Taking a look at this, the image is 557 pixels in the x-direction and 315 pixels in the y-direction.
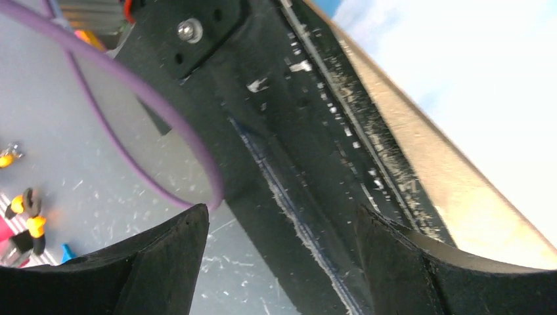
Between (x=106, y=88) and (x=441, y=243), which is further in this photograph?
(x=106, y=88)

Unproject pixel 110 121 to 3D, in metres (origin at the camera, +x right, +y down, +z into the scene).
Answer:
(-0.147, -0.034, 0.240)

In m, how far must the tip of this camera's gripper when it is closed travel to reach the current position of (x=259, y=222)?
0.06

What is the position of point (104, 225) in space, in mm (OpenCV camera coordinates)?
(-201, 72, 316)

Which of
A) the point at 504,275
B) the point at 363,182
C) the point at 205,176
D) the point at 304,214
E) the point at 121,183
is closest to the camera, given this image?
the point at 504,275

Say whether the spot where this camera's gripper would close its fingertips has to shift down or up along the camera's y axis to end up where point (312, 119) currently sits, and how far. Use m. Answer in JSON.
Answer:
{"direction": "up", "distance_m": 0.050}

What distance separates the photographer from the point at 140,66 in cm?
20.1

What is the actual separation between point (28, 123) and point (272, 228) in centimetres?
30.3

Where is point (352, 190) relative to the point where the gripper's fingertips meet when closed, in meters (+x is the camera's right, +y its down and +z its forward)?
(0.042, -0.009, 0.019)

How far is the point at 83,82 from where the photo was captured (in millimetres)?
235

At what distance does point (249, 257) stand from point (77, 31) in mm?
220

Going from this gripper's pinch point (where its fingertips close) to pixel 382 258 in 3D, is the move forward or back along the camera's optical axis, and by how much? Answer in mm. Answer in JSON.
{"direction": "back", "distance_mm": 43}

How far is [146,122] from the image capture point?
0.727 feet

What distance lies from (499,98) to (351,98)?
0.206ft

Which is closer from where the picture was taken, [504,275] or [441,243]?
[504,275]

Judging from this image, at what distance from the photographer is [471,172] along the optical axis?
132 mm

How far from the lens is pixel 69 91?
0.831 feet

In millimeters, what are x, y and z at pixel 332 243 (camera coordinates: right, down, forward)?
(32, 54, 187)

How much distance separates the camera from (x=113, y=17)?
0.20 metres

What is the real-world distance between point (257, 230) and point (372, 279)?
109mm

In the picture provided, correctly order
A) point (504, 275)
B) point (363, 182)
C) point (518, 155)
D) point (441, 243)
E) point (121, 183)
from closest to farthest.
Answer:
point (504, 275)
point (441, 243)
point (518, 155)
point (363, 182)
point (121, 183)

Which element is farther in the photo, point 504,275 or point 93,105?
point 93,105

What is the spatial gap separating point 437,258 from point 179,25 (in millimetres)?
175

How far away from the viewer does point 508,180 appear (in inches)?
4.89

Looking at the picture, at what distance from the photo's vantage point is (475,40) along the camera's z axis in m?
0.11

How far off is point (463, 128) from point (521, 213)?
0.05 meters

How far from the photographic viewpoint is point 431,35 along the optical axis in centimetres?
11.6
